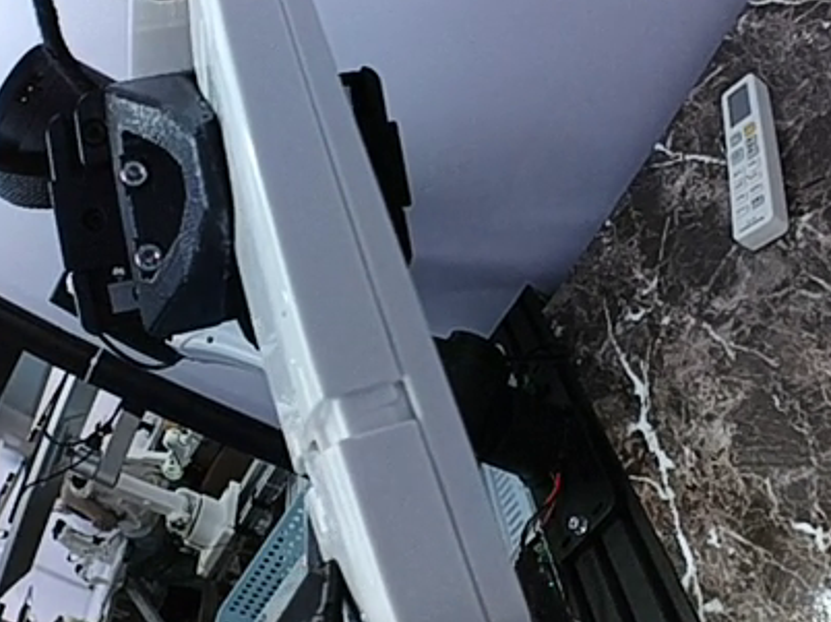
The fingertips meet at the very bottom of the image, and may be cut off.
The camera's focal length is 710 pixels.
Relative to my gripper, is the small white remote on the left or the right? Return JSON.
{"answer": "right"}

